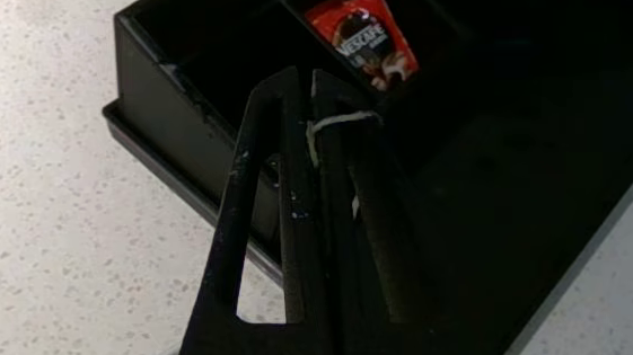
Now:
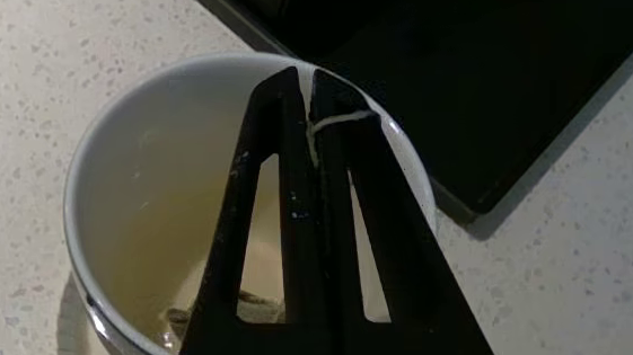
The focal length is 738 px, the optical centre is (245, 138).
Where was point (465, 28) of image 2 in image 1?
[435, 232]
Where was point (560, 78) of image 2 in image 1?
[520, 275]
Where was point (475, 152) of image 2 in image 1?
hidden
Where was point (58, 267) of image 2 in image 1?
out of view
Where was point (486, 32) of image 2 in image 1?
[454, 234]
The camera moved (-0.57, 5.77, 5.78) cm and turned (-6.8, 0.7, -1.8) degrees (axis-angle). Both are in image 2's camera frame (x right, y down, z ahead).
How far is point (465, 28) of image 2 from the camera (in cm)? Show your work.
Same point in image 1: (435, 232)
Lens distortion: small
Corrected for the turn = (435, 232) rotated by (6.8, -0.7, 1.8) degrees = (422, 149)
Shift in y = 149 - 28 = 121 px
Pixels from centre = 149 - 138 = 11 px
Depth = (focal length × move down - pixels from centre × move ahead) / shift = (738 × 5.77 - 11 × 5.78) / 121 = (4258.26 - 63.58) / 121 = 4194.68 / 121 = 34.7 cm
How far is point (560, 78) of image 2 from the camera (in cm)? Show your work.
Same point in image 1: (520, 275)
Lens distortion: small
Corrected for the turn = (520, 275) rotated by (6.8, -0.7, 1.8) degrees = (503, 194)
Shift in y = 194 - 78 = 116 px
Pixels from centre = 194 - 138 = 56 px
Depth = (focal length × move down - pixels from centre × move ahead) / shift = (738 × 5.77 - 56 × 5.78) / 116 = (4258.26 - 323.68) / 116 = 3934.58 / 116 = 33.9 cm
